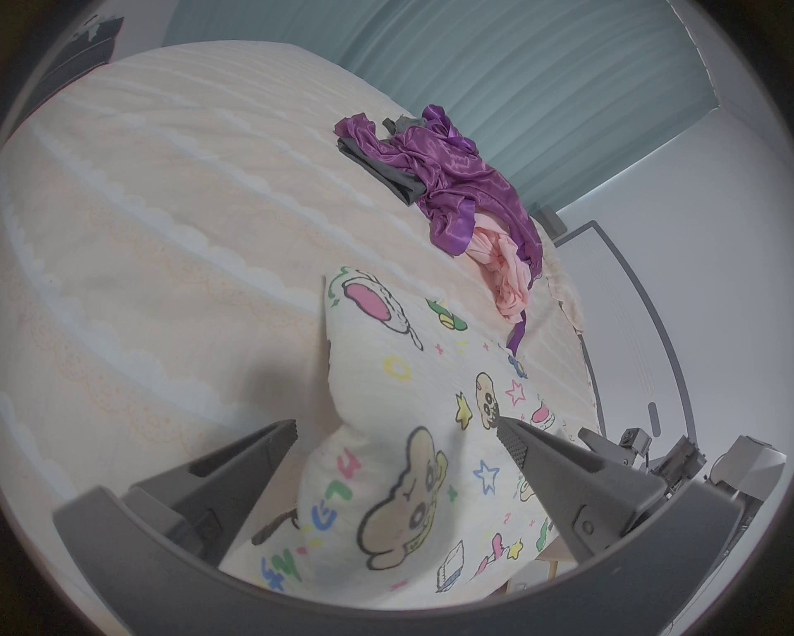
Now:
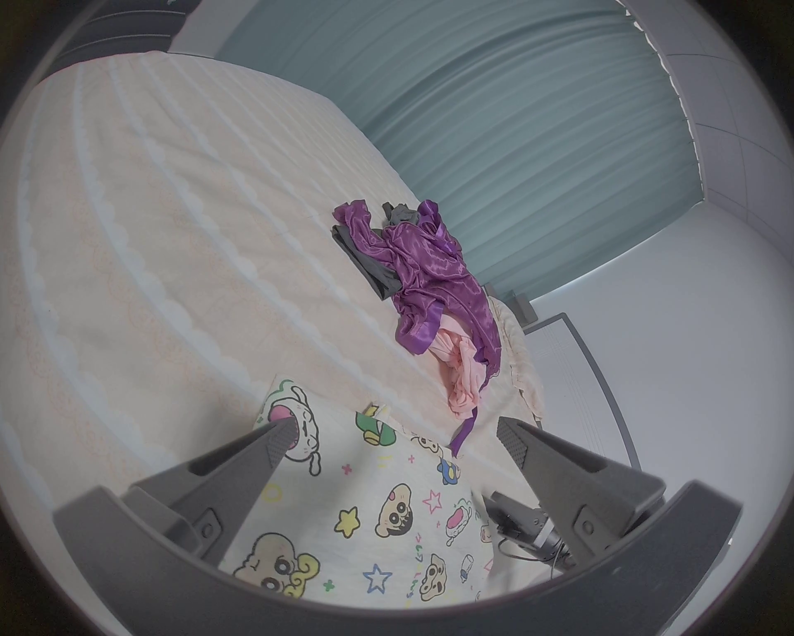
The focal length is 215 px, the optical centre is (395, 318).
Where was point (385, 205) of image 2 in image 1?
[385, 122]
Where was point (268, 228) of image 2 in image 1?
[270, 149]
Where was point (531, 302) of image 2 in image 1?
[558, 213]
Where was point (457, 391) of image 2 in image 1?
[504, 293]
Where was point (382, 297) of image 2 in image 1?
[407, 202]
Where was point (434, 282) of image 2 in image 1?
[458, 183]
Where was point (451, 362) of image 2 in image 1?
[492, 264]
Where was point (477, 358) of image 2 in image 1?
[519, 255]
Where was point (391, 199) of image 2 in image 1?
[390, 116]
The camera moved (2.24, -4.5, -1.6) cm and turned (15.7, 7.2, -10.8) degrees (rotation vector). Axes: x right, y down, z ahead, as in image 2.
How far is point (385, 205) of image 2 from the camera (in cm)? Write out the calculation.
Match in image 1: (385, 122)
Lens distortion: too large to triangulate
Depth by eye ≈ 52.6 cm
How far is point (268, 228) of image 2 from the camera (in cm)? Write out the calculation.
Match in image 1: (270, 149)
Lens distortion: too large to triangulate
Depth by eye ≈ 20.4 cm
